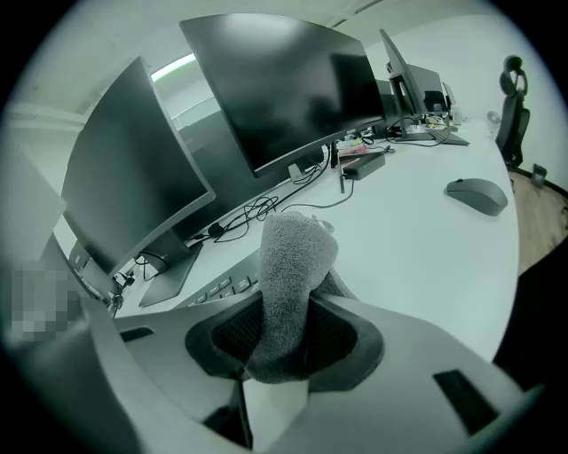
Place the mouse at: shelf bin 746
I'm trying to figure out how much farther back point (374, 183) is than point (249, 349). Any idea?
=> 0.178 m.
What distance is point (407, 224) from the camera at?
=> 0.141 m.
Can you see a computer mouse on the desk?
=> Yes, on the right.
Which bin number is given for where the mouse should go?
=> Shelf bin 746
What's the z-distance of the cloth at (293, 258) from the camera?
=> 0.098 m.
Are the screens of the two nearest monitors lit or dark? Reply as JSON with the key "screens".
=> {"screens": "dark"}
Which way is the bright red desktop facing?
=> The desktop isn't red; it is white.
